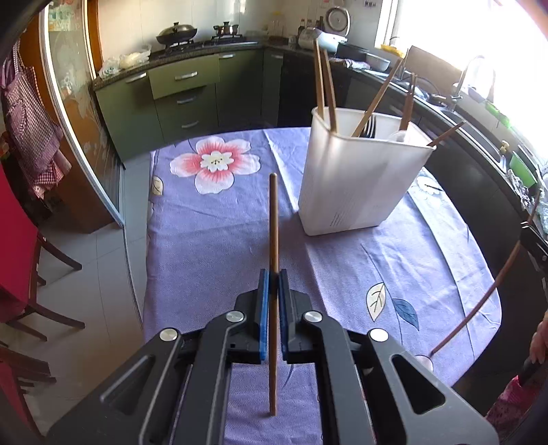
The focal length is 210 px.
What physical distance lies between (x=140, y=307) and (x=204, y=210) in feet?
2.891

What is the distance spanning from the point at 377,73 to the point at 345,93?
9.67 inches

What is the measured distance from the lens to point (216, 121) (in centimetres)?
154.2

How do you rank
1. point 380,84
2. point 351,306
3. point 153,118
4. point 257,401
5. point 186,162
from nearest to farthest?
point 257,401 < point 351,306 < point 186,162 < point 380,84 < point 153,118

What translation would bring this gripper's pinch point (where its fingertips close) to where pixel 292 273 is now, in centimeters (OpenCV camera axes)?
(2.5, 2.5, 12.2)

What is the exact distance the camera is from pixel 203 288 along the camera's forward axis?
233 millimetres

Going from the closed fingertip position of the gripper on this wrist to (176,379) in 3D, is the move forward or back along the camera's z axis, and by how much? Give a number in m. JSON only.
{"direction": "back", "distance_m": 0.078}

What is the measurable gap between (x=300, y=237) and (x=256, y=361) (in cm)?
22.2

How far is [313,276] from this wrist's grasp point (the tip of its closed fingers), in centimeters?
13.3

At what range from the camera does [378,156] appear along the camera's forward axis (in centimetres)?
17.4

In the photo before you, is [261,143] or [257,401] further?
[261,143]

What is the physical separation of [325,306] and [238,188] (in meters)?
0.219

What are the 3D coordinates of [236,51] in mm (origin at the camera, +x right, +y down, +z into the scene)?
(-253, -1240, 1118)

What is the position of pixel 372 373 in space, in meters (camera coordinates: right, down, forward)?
(0.033, 0.050, 0.051)

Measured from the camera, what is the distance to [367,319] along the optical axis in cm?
21.9

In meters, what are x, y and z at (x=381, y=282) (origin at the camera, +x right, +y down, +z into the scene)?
(0.146, 0.077, 0.248)

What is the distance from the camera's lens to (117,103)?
957mm

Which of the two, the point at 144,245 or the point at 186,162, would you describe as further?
the point at 144,245

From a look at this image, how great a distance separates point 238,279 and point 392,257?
21.9cm

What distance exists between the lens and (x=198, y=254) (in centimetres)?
25.9

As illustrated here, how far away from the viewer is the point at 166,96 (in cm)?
114.1

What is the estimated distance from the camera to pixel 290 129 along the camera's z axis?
448mm

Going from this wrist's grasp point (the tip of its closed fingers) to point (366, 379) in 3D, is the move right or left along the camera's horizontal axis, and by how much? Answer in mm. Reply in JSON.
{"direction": "right", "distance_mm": 33}

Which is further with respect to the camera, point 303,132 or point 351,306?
point 303,132

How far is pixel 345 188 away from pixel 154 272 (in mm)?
251

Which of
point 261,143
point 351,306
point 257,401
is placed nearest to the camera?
point 257,401

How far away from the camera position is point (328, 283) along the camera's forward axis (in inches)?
9.67
